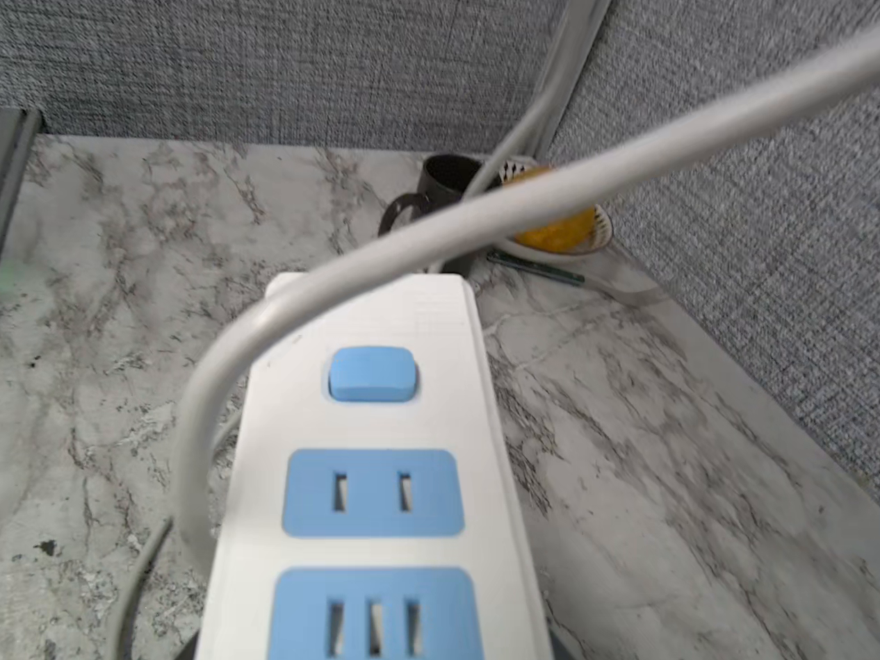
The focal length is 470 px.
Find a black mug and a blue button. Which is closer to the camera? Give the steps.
Black mug: pixel (450, 171), depth ≈ 50.0 cm
Blue button: pixel (371, 371), depth ≈ 9.8 cm
Compare the depths: 9.8 < 50.0
Closer: blue button
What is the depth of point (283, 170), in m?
0.623
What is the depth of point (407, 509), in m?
0.082
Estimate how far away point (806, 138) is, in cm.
45.9
